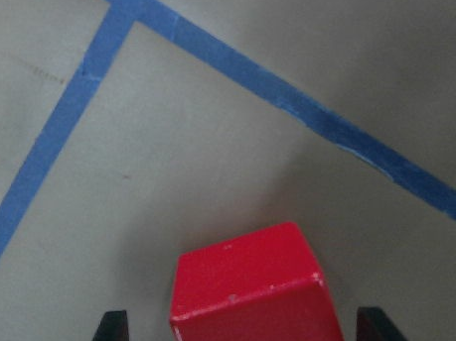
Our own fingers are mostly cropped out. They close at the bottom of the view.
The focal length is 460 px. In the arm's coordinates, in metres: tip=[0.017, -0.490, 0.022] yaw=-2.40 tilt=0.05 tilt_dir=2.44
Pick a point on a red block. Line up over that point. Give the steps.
Red block: at (255, 324)
Going straight down, the gripper lands at: (240, 327)
Offset right in the image ≈ 0.003 m
Offset up in the image ≈ 0.012 m
Image right, in the arm's axes = (cos(yaw), sin(yaw)) = (cos(-2.40), sin(-2.40)) = (-0.737, -0.675)
Image up, in the arm's axes = (-sin(yaw), cos(yaw)) = (0.675, -0.737)
Move = offset right × image right + offset up × image up = 0.003 × (-0.737, -0.675) + 0.012 × (0.675, -0.737) = (0.006, -0.011) m
New position = tip + move = (0.017, -0.490) + (0.006, -0.011) = (0.023, -0.501) m
Length of the move = √(0.006² + (-0.011)²) = 0.013 m
Already lined up (within 0.02 m)? 0.013 < 0.02, so yes
